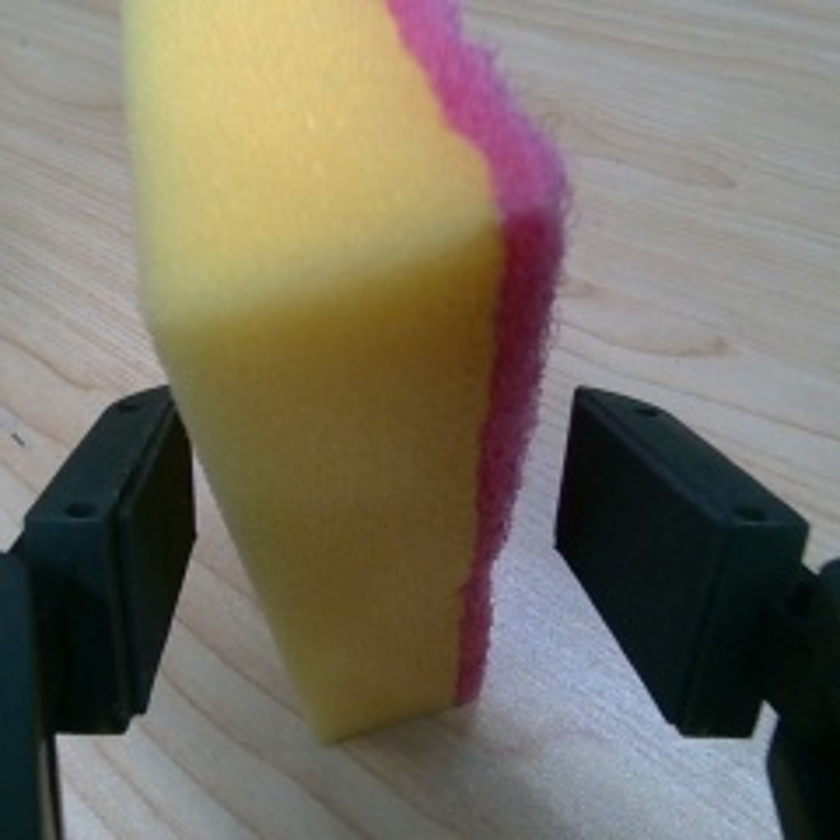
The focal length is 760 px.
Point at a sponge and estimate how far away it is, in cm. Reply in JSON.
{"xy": [351, 180], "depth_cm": 5.2}
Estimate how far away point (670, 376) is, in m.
0.172
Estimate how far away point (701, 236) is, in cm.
19.7
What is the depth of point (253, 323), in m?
0.052
